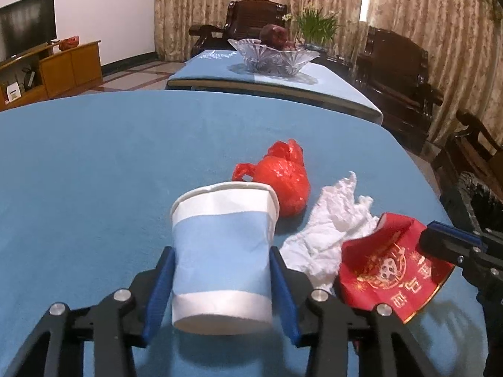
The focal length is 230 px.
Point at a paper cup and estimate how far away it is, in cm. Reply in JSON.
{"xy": [223, 224], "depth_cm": 11.5}
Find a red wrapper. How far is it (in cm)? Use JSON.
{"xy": [383, 266], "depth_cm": 12.9}
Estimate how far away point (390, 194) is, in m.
0.22
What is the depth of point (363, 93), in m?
1.47
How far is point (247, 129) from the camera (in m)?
0.30
